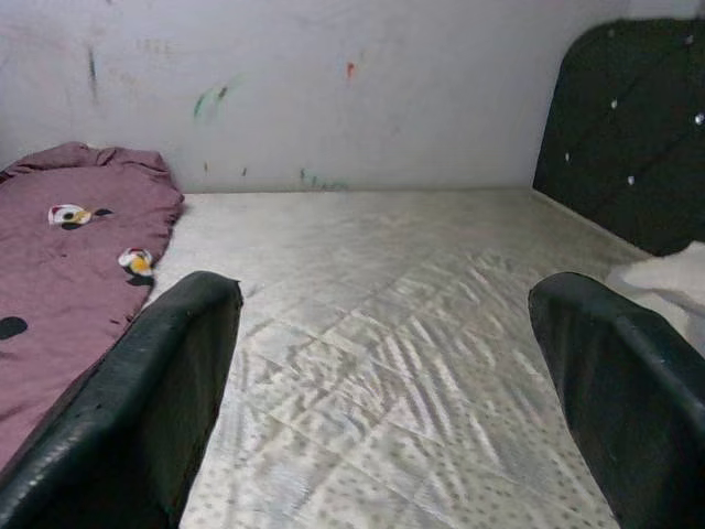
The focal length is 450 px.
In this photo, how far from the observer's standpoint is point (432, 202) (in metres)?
1.439

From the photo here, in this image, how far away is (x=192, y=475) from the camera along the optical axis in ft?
0.255

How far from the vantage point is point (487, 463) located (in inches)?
22.58

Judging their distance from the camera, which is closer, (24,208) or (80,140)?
(24,208)

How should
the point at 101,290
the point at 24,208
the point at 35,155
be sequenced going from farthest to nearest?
1. the point at 35,155
2. the point at 24,208
3. the point at 101,290

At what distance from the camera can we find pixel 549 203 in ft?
4.858

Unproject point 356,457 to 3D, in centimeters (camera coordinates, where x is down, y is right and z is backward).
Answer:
(25.1, 0.7, -57.3)

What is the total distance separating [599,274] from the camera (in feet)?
3.477

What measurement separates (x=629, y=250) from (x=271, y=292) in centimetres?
94.6

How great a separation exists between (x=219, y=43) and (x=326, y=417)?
1089 mm

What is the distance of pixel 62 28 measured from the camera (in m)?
1.173

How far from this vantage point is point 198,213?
49.64 inches

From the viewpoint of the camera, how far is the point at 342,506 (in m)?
0.514

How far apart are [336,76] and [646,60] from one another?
0.828m

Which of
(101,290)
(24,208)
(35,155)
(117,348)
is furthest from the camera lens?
(35,155)

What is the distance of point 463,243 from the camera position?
1176 millimetres

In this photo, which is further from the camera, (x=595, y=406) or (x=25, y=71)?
(x=25, y=71)

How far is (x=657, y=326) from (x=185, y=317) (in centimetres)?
7.7

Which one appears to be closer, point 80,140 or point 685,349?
point 685,349

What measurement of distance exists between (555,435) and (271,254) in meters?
0.696

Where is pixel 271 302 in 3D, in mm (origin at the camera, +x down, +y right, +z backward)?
(82, -154, -882)

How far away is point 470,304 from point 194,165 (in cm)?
94.7

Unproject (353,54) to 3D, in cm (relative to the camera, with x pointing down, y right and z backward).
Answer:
(-61.3, 0.7, -134.0)
